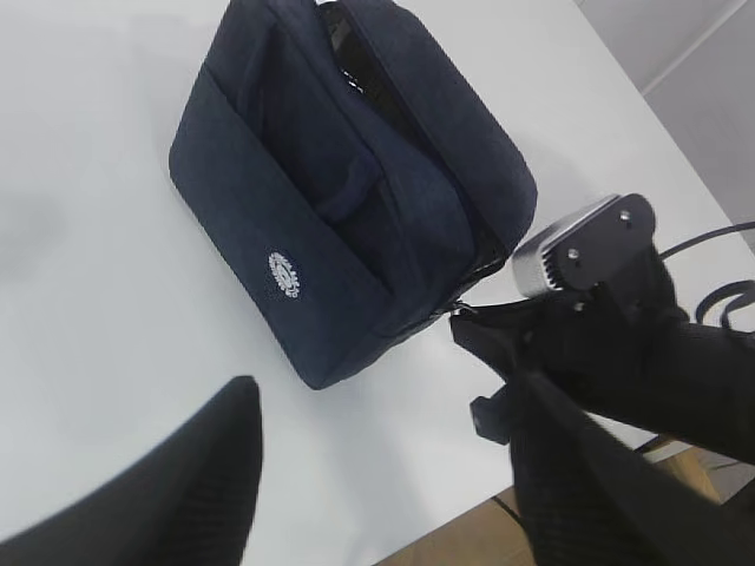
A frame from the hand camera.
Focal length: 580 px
Query: How far away from the fingertips is the bag fabric at pixel <352, 179>? I need it in cm. Number only.
Result: 19.5
